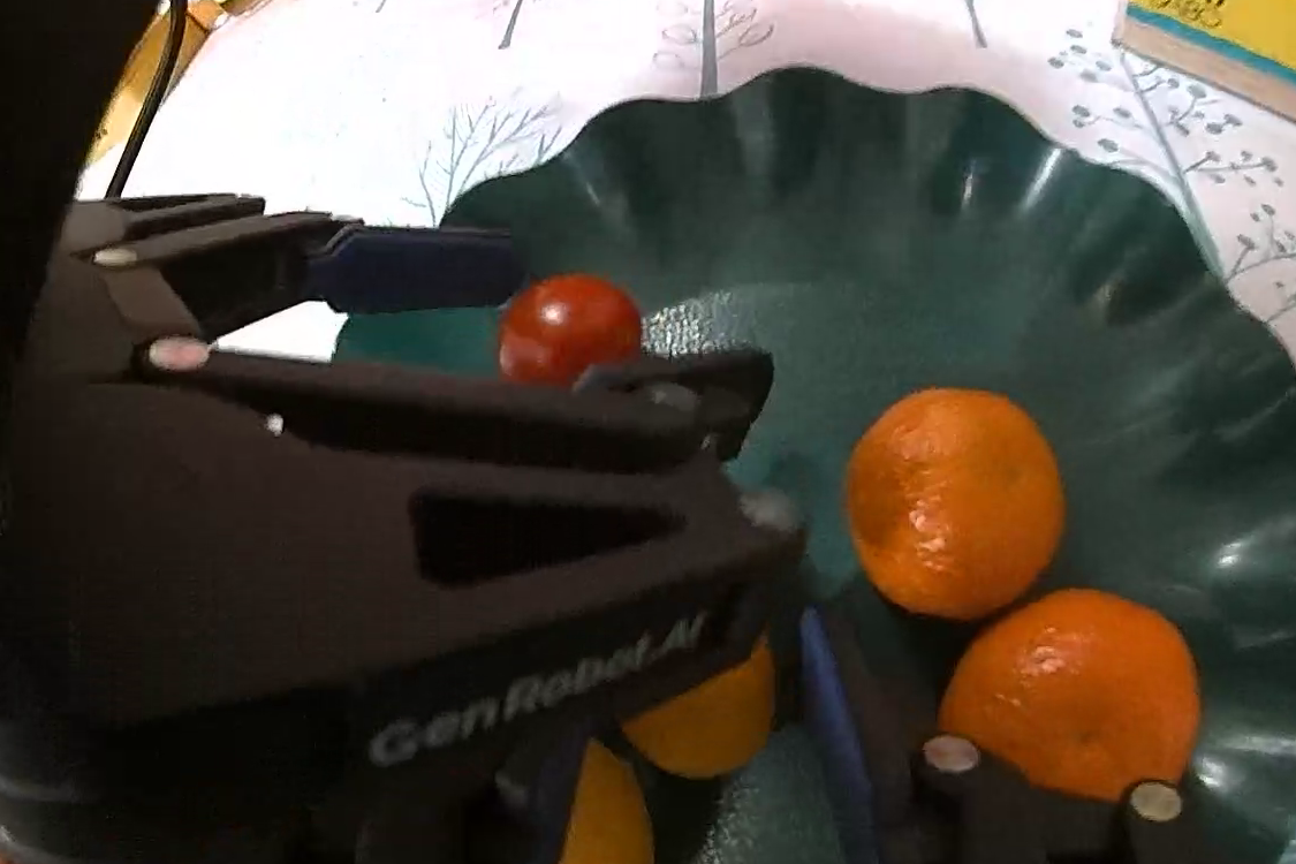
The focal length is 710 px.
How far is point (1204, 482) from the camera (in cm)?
11.4
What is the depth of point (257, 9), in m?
0.372
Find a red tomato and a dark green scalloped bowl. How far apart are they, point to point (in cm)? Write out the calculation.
Red tomato: at (570, 328), depth ≈ 14.5 cm
Dark green scalloped bowl: at (926, 197), depth ≈ 15.3 cm
Gap across the image ≈ 8.7 cm
Depth gap = 15.3 - 14.5 = 0.8 cm
Straight-line distance = √(gap across the image² + depth gap²) = √(8.7² + 0.8²) = 8.7 cm
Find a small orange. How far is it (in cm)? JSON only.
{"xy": [707, 715], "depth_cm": 11.0}
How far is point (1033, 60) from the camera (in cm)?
17.8
